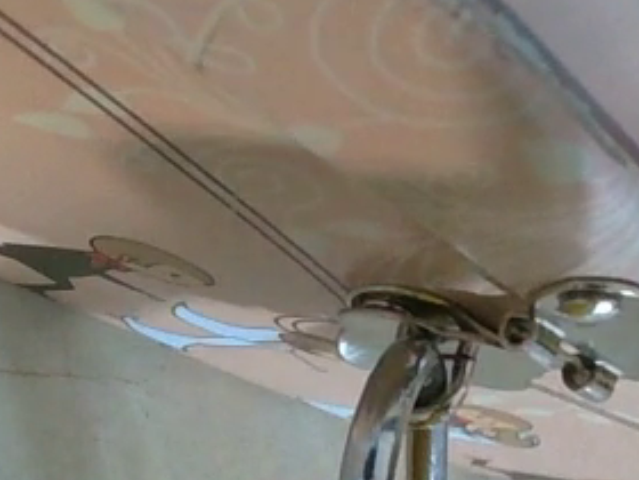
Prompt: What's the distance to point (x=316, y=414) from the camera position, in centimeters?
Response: 15

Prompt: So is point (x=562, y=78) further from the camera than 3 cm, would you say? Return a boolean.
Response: True

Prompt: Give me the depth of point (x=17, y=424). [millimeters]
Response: 115

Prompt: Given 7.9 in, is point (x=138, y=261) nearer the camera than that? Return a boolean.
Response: True

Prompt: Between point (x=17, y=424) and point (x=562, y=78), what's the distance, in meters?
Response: 0.09

